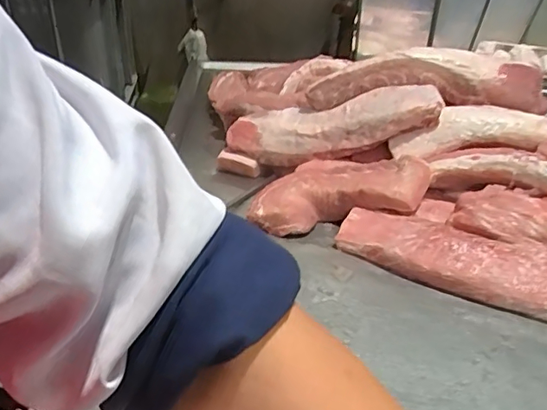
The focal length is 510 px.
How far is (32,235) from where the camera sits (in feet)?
0.681

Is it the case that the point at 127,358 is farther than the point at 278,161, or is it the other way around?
the point at 278,161

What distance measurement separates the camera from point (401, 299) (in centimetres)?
79.4

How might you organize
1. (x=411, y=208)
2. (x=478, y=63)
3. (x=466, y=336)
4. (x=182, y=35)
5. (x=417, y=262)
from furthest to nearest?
1. (x=182, y=35)
2. (x=478, y=63)
3. (x=411, y=208)
4. (x=417, y=262)
5. (x=466, y=336)

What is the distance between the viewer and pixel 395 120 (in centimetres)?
102.2

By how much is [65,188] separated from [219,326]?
8.9cm

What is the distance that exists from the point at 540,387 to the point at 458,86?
64.9cm

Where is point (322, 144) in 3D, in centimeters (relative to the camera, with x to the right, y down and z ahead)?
(10.1, -12.2, 108.3)

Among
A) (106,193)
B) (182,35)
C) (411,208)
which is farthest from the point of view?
(182,35)

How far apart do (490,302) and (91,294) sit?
0.709 meters

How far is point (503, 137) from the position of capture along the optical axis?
3.239 ft

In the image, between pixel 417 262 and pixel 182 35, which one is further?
pixel 182 35

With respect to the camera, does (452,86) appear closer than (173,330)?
No

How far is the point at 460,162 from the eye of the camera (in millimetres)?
950

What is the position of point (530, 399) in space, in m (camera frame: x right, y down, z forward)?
(0.315, 0.239, 0.619)

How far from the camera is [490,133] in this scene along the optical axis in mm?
993

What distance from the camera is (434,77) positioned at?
3.439 ft

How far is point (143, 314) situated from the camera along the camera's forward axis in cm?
22.6

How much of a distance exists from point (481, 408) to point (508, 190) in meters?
0.421

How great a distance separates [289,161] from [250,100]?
0.247 m

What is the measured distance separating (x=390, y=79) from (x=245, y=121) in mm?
326

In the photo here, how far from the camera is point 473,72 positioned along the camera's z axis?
105.1 cm

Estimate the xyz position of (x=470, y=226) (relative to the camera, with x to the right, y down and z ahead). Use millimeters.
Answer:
(320, 36, 844)
